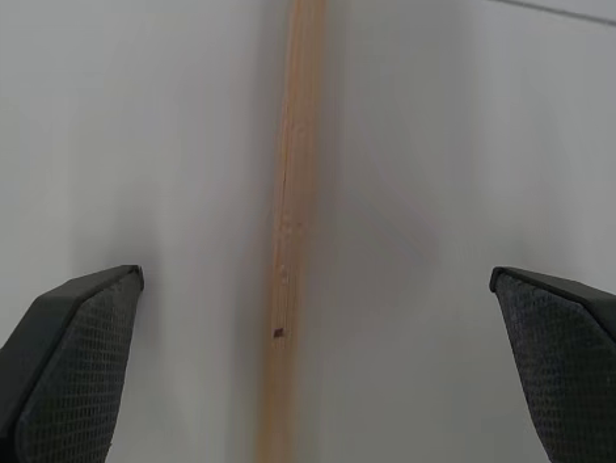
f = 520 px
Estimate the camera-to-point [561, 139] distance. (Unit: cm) 13.2 cm
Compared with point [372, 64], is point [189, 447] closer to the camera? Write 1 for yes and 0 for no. 1
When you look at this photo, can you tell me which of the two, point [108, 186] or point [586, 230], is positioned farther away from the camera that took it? point [586, 230]
